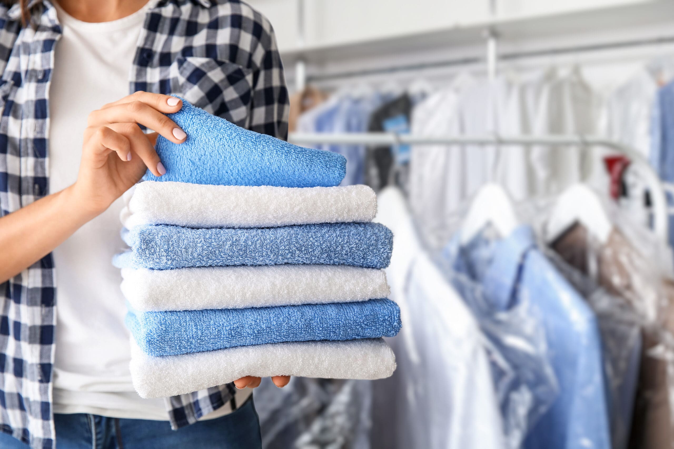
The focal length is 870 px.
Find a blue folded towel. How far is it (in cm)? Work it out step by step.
Position in the image: (258, 245)
Edge pixels: (112, 261), (391, 243)
Size in the image = sqrt((391 - 112)**2 + (261 - 243)**2) = 280 px
Physical size ~ 32.8 cm
Distance = focal length * physical size / size in the image = 870 * 32.8 / 280 = 101.9 cm
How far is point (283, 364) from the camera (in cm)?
104.3
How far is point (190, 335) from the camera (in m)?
1.00
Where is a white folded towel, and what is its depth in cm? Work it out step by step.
Position in the image: (248, 287)
Edge pixels: (121, 289), (386, 284)
Size in the image = sqrt((386 - 121)**2 + (289 - 284)**2) = 265 px
Physical size ~ 31.1 cm
Distance = focal length * physical size / size in the image = 870 * 31.1 / 265 = 102.1 cm
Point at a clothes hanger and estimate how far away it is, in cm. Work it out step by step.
Position in the image: (579, 213)
Edge pixels: (550, 215), (606, 214)
Size in the image = sqrt((606 - 550)**2 + (215 - 214)**2) = 56 px
Physical size ~ 11.6 cm
Distance = focal length * physical size / size in the image = 870 * 11.6 / 56 = 180.2 cm
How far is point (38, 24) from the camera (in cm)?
122.3
